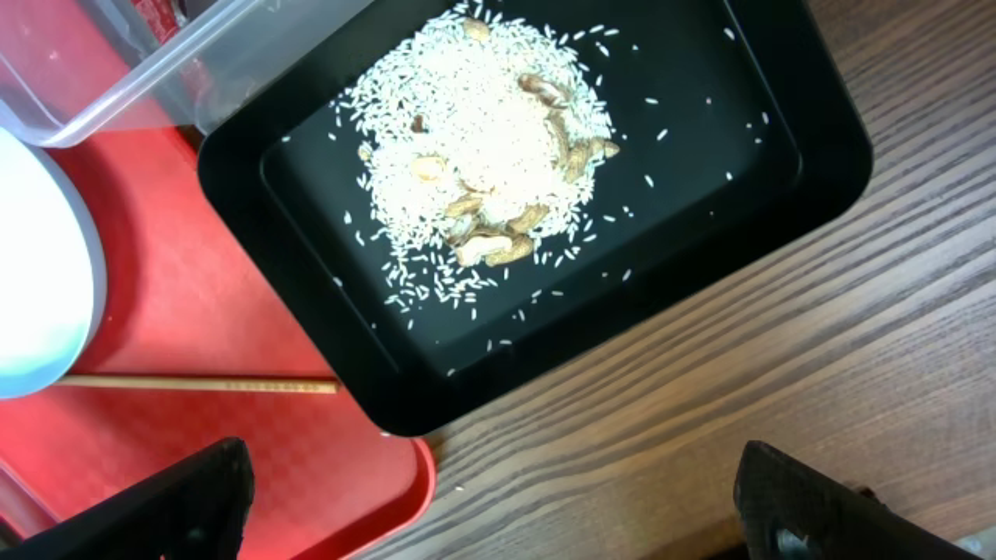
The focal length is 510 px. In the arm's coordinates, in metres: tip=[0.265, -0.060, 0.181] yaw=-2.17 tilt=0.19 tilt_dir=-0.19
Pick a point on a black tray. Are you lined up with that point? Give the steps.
Black tray: at (710, 223)
Going straight down, the gripper lands at: (520, 257)
Offset right in the picture ~ 0.099 m
Offset up in the picture ~ 0.020 m
Picture right, in the arm's axes = (cos(yaw), sin(yaw)) = (cos(-2.17), sin(-2.17)) = (-0.564, -0.826)
Picture up, in the arm's axes = (-sin(yaw), cos(yaw)) = (0.826, -0.564)
Move = offset right * picture right + offset up * picture up = 0.099 * (-0.564, -0.826) + 0.020 * (0.826, -0.564) = (-0.039, -0.093) m
Target = tip + move = (0.265, -0.060) + (-0.039, -0.093) = (0.226, -0.153) m
Distance to move = sqrt((-0.039)**2 + (-0.093)**2) = 0.101 m
Lined up (within 0.02 m)? 0.101 >= 0.02, so no
